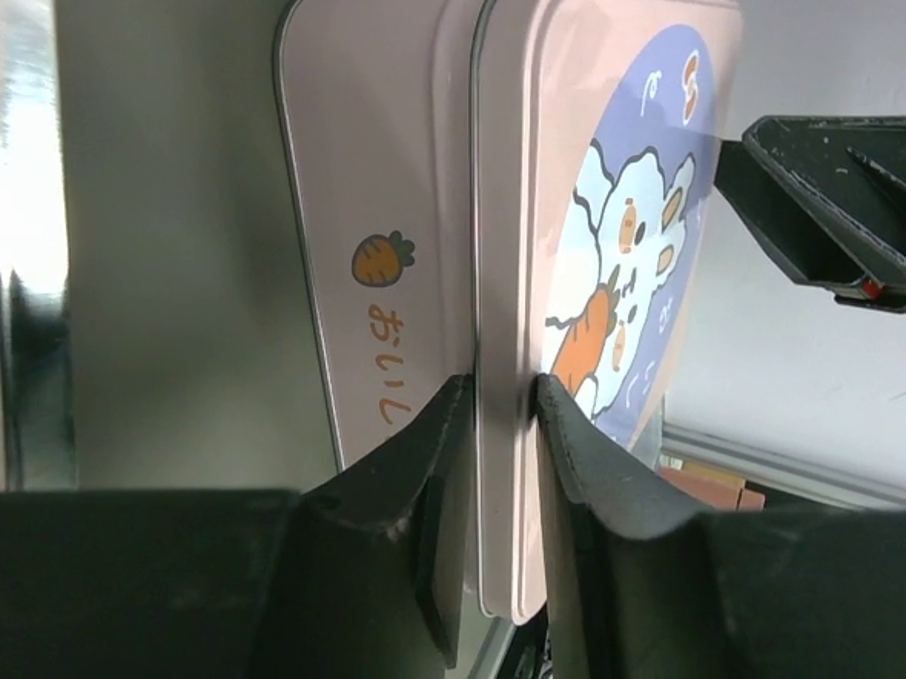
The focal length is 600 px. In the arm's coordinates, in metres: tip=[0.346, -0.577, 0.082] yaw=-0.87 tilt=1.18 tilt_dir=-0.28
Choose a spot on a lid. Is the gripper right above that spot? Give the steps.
Lid: at (602, 86)
Going straight down, the gripper lands at: (342, 352)
Gap right in the picture ≈ 0.012 m
Gap up in the picture ≈ 0.070 m
Picture right, in the arm's axes = (cos(yaw), sin(yaw)) = (cos(-0.87), sin(-0.87)) = (0.645, -0.764)
Picture up, in the arm's axes = (-sin(yaw), cos(yaw)) = (0.764, 0.645)
Move = gap right · picture right + gap up · picture up = 0.012 · (0.645, -0.764) + 0.070 · (0.764, 0.645) = (0.061, 0.036) m
Target = tip + move = (0.346, -0.577) + (0.061, 0.036) = (0.407, -0.541) m
Length of the move = √(0.061² + 0.036²) = 0.071 m
Lined up (within 0.02 m)? 0.071 ≥ 0.02, so no
